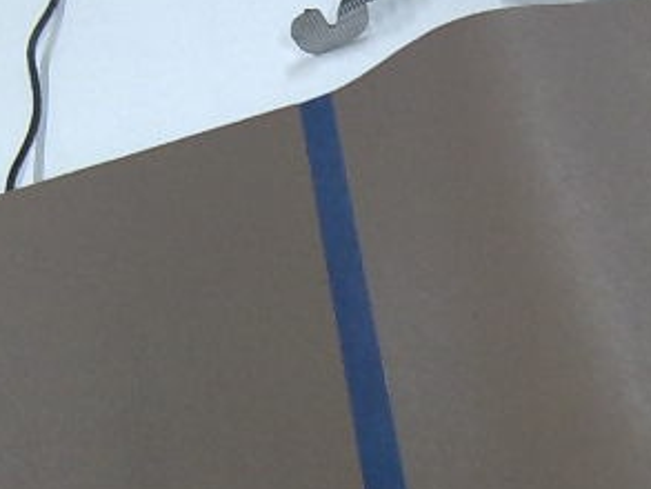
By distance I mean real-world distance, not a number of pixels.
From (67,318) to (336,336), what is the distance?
79 mm

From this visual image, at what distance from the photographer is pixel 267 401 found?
25.9 centimetres

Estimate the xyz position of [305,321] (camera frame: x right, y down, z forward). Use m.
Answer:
(-0.005, 0.020, 0.268)

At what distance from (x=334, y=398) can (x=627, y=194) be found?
90mm

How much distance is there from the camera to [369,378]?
253 mm

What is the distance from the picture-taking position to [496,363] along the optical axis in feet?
0.802

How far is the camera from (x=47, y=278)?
30.2cm

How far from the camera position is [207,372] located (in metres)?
0.268

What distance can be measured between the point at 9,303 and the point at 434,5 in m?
0.245

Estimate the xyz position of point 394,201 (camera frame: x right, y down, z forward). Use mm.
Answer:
(19, -12, 279)

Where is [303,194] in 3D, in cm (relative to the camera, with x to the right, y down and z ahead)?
(-0.6, -1.4, 29.0)

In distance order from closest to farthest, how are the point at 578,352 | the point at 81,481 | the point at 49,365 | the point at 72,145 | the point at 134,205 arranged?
the point at 578,352 < the point at 81,481 < the point at 49,365 < the point at 134,205 < the point at 72,145

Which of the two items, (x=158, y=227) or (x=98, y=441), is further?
(x=158, y=227)

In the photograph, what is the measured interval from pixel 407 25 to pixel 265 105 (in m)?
0.071

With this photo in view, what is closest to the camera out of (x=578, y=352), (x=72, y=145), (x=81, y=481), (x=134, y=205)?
(x=578, y=352)

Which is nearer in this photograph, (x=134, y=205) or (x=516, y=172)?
(x=516, y=172)

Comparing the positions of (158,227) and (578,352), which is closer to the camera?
(578,352)

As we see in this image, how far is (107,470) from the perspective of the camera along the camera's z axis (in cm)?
26.2

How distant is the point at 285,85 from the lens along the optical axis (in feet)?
1.525

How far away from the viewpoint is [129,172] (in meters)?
0.314

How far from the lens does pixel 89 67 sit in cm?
50.8

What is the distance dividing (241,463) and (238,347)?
3.2cm

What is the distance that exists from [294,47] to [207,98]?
4.5cm
